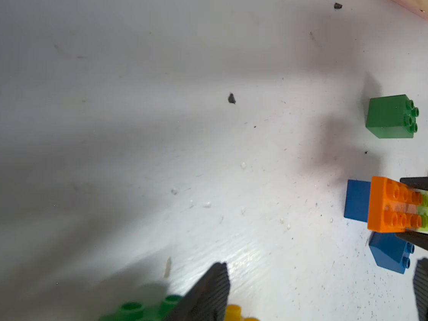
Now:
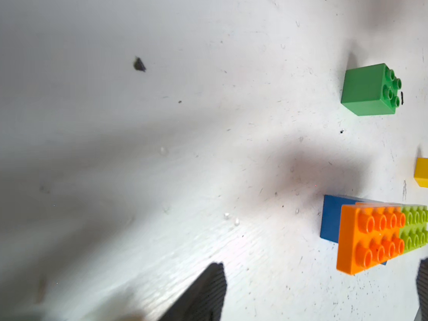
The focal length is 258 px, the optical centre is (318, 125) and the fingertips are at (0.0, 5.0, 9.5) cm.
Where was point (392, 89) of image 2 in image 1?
[411, 117]
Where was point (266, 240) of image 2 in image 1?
[308, 243]
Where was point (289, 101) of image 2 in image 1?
[327, 126]
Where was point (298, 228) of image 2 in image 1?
[332, 235]
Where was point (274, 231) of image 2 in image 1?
[314, 236]
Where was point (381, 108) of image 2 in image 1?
[401, 133]
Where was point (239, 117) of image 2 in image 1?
[292, 139]
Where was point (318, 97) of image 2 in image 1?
[349, 122]
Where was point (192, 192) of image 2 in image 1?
[260, 199]
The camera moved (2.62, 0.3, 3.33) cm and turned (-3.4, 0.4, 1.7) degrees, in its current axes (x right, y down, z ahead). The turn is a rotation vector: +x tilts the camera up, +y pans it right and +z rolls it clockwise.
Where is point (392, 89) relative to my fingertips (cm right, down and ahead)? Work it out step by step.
Same point in image 1: (411, 117)
Lens distortion: small
Without the rotation = (411, 117) rotated by (3.4, -0.4, -1.7) degrees = (409, 99)
Disparity in x = 409 - 392 = 17 px
Pixels from centre = 409 - 318 = 91 px
Depth = (focal length * move right - pixels from centre * move ahead) / disparity = (258 * 2.62 - 91 * 3.33) / 17 = (675.96 - 303.03) / 17 = 372.93 / 17 = 21.9 cm
Right of the camera ~ 6.3 cm
Down from the camera ~ -2.9 cm
Offset = (right, down, depth) - fingertips = (6.3, -2.9, 21.9) - (0.0, 5.0, 9.5) = (6.3, -7.9, 12.4) cm
Between the fingers? no
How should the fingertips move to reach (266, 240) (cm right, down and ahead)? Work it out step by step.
Same point in image 1: (308, 243)
Lens distortion: small
Without the rotation = (308, 243) rotated by (3.4, -0.4, -1.7) degrees = (310, 225)
Disparity in x = 310 - 266 = 44 px
Pixels from centre = 310 - 318 = -8 px
Depth = (focal length * move right - pixels from centre * move ahead) / disparity = (258 * 2.62 - (-8) * 3.33) / 44 = (675.96 - (-26.64)) / 44 = 702.6 / 44 = 16.0 cm
Right of the camera ~ -3.2 cm
Down from the camera ~ 6.7 cm
Offset = (right, down, depth) - fingertips = (-3.2, 6.7, 16.0) - (0.0, 5.0, 9.5) = (-3.2, 1.7, 6.5) cm
Between the fingers? no
